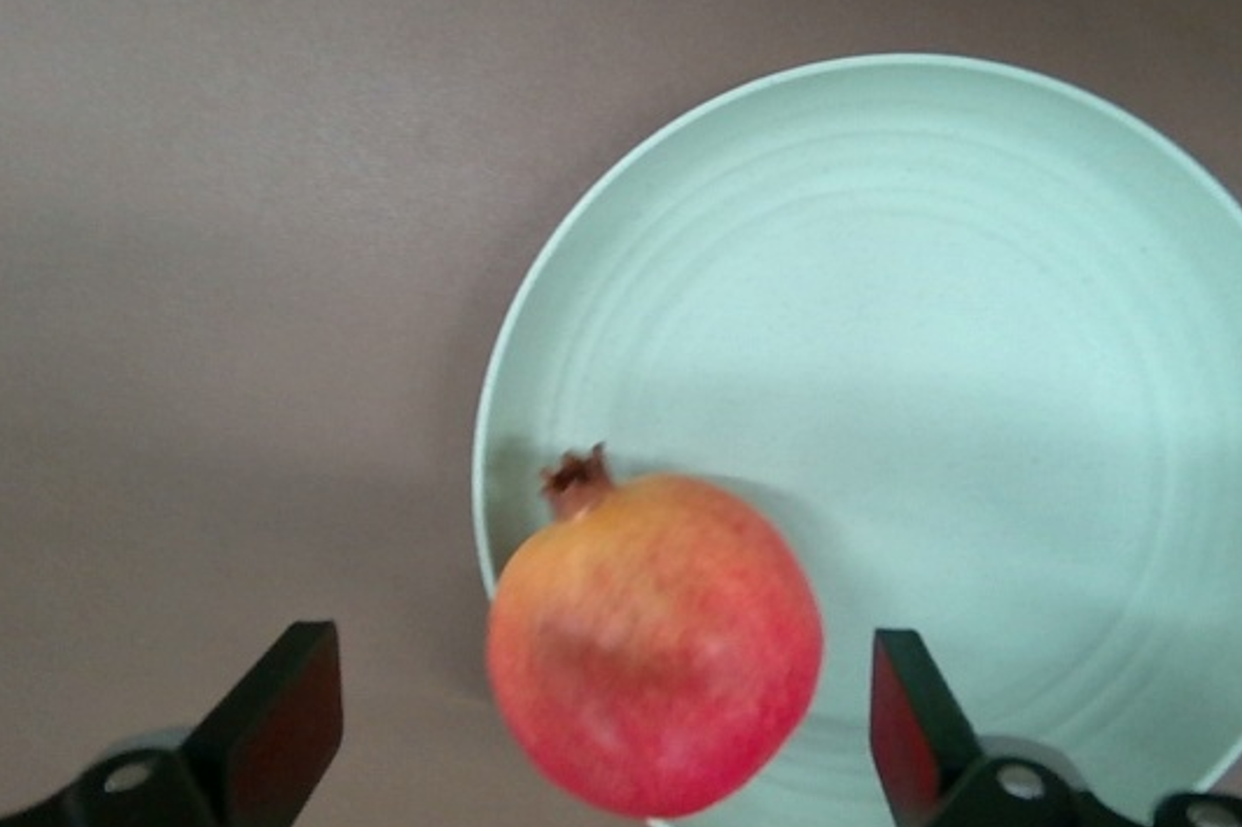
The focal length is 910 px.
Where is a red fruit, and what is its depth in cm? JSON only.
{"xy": [654, 636], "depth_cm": 19.2}
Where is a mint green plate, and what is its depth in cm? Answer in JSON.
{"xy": [925, 302], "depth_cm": 26.0}
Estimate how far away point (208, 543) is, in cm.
27.4
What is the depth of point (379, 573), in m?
0.27
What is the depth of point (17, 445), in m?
0.28
